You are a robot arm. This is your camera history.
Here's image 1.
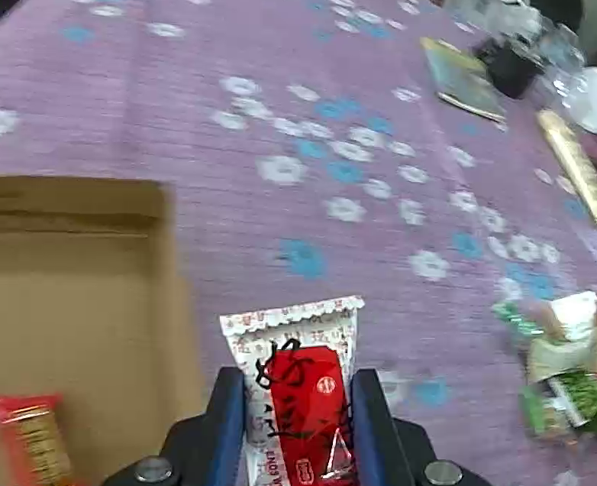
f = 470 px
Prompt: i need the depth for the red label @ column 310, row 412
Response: Approx. 10.9 cm.

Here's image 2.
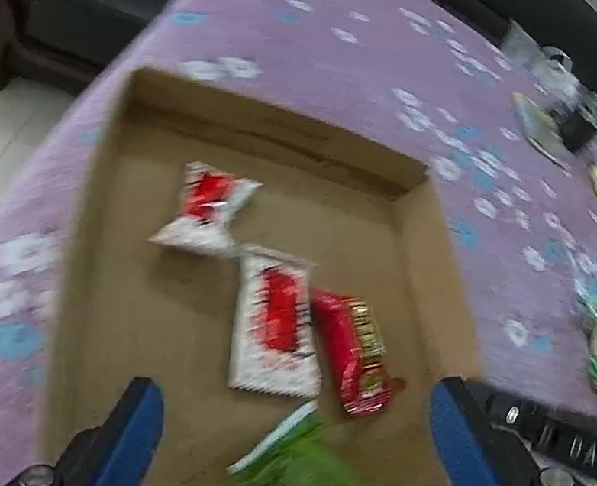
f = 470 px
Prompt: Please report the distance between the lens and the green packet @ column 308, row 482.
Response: Approx. 16.9 cm.

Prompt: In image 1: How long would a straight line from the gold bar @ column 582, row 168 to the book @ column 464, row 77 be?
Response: Approx. 15.8 cm.

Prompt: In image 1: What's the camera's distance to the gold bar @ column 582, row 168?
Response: Approx. 41.8 cm.

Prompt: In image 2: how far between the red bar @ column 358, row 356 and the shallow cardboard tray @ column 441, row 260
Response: Approx. 9.0 cm.

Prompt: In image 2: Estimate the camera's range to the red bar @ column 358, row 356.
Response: Approx. 22.1 cm.

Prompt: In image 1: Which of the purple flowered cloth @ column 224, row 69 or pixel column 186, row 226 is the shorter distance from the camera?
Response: Pixel column 186, row 226.

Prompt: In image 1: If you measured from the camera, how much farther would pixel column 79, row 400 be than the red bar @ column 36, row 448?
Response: Approx. 3.2 cm.

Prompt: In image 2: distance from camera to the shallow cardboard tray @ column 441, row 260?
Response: Approx. 27.5 cm.

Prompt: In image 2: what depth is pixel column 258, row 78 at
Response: Approx. 32.3 cm.

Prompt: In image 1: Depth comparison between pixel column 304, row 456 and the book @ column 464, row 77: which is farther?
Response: The book @ column 464, row 77.

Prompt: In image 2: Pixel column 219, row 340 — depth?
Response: Approx. 20.5 cm.

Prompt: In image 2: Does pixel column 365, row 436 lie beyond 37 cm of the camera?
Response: No.

